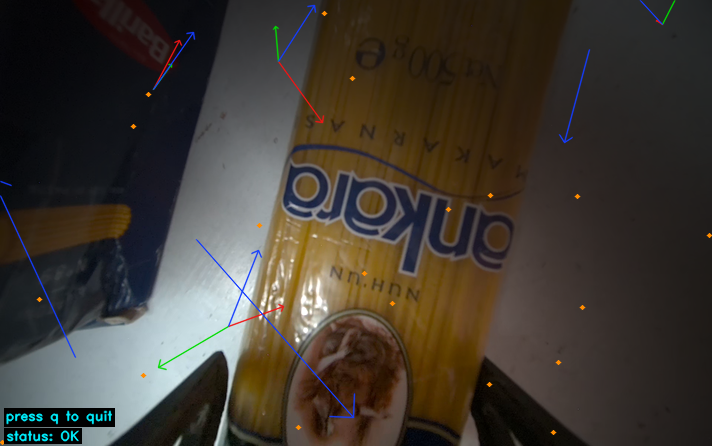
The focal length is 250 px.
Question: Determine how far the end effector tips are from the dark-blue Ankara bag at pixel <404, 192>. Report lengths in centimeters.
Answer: 6.5 cm

